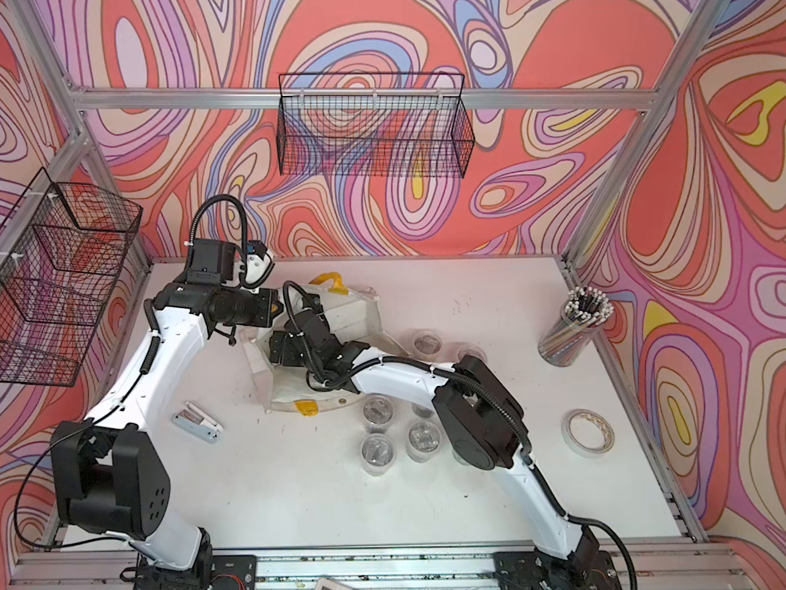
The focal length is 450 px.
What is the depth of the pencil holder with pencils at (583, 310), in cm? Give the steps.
Real size ~ 10.3 cm
Edge pixels: (565, 328), (601, 292)
Size in the image = sqrt((601 - 565)**2 + (328 - 292)**2) = 51 px
Distance from the camera = focal length * real size / size in the image = 450 * 10.3 / 51 = 90.9 cm
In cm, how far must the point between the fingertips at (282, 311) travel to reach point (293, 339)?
9.0
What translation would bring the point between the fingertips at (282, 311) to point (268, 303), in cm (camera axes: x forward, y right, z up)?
-10.7, -1.0, 1.5
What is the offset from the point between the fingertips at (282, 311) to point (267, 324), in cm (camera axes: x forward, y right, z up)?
-10.9, -1.1, -1.9
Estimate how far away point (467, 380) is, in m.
0.625
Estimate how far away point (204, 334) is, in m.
0.587
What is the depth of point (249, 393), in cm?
96.6
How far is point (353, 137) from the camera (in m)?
0.999
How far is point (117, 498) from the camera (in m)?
0.438
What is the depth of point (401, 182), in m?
1.092
